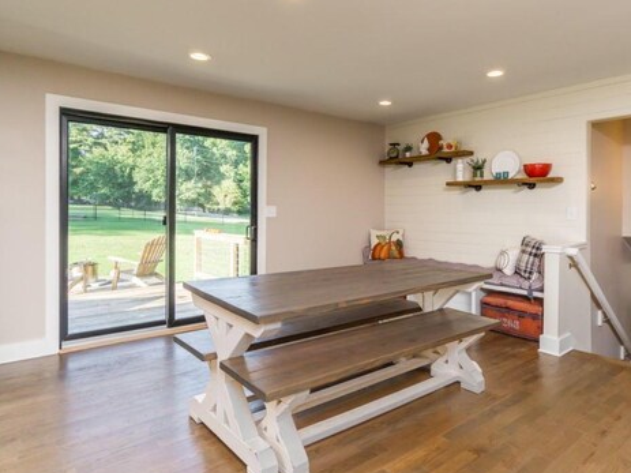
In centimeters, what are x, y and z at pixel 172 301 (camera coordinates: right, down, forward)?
(-136, 62, 418)

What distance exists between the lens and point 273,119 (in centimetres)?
467

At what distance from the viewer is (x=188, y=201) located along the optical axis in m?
4.21

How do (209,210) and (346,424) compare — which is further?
(209,210)

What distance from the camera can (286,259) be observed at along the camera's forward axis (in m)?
4.84

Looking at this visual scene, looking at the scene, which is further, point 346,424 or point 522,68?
point 522,68

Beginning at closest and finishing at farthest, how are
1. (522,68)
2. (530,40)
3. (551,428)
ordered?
(551,428), (530,40), (522,68)

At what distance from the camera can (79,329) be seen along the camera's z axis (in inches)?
151

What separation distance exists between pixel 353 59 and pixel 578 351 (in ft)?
10.2

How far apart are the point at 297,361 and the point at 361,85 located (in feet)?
9.00

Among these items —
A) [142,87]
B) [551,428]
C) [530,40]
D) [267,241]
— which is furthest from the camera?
[267,241]

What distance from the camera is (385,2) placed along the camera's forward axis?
7.43 feet

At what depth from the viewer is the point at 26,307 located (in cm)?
349

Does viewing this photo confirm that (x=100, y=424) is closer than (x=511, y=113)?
Yes

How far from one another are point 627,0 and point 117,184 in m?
3.97

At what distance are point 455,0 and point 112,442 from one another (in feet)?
9.78

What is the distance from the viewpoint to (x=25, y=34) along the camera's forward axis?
2.92 meters

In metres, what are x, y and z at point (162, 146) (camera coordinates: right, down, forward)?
(-1.43, -0.86, 4.06)

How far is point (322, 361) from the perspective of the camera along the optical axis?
2.06 m

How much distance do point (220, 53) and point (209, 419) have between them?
250cm

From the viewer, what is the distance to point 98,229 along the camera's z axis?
12.6 ft

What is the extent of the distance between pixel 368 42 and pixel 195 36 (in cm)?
118

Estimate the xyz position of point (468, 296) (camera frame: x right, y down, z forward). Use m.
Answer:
(1.60, 0.62, 4.29)
